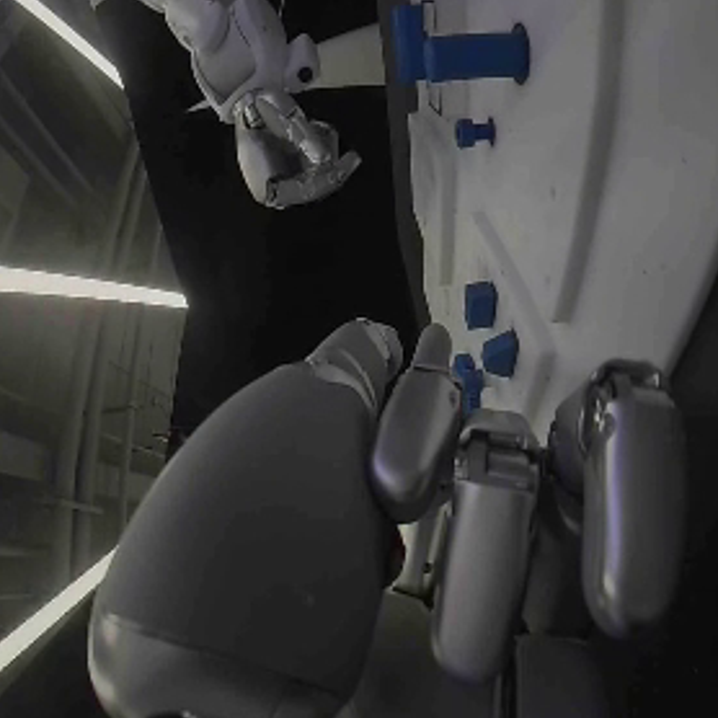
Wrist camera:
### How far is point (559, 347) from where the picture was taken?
The z-distance from the camera to point (559, 347) is 0.15 metres.

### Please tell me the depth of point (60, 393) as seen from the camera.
Measured from the camera, point (60, 393) is 2.32 metres away.

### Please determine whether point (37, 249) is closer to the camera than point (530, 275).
no

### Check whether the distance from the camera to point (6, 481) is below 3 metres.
yes

